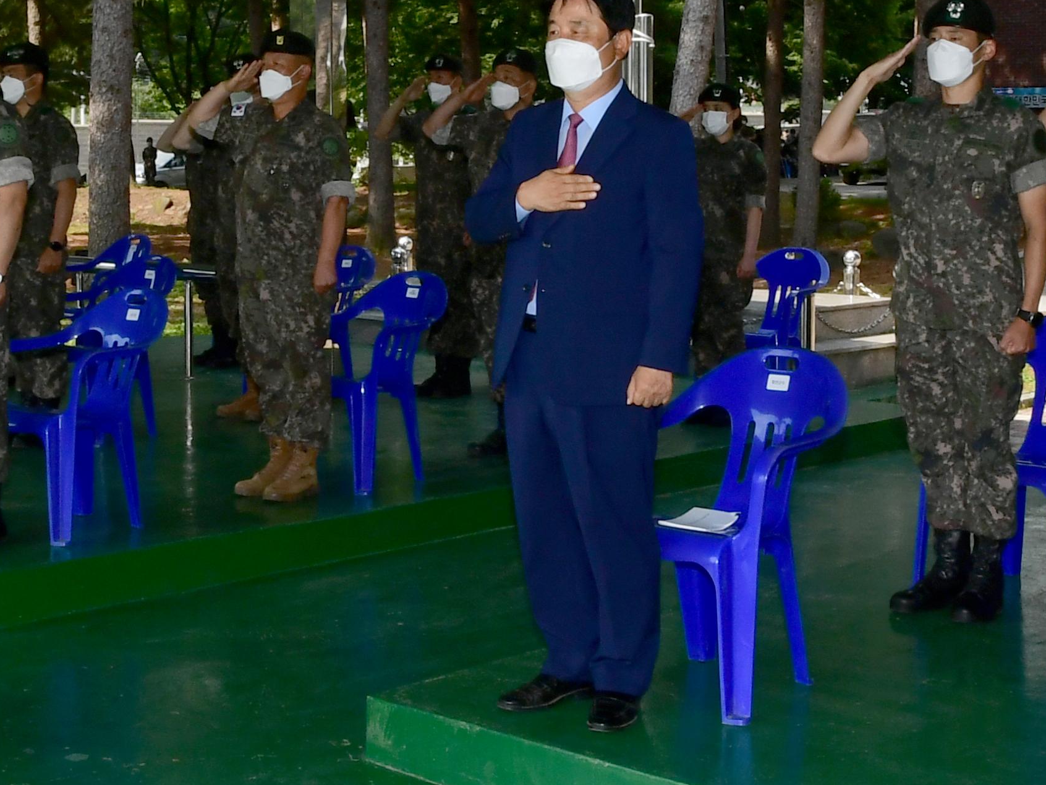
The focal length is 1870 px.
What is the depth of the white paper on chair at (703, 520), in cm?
436.7
